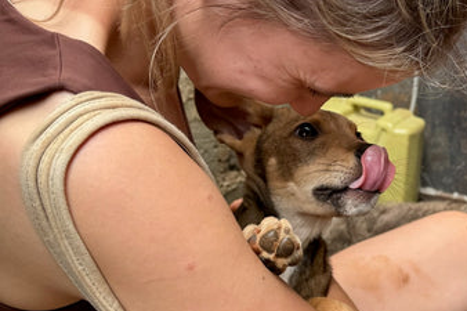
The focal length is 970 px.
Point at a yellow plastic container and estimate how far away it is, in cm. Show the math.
Location: (390, 138)
Edges: (359, 97), (419, 187)
Span in pixels = √((419 - 359)² + (187 - 97)²) = 108 px
True span ≈ 22.3 cm
Distance from the camera = focal length × true span / span in pixels = 970 × 22.3 / 108 = 200.3 cm
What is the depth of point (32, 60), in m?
0.81
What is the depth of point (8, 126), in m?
0.79
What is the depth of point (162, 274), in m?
0.81
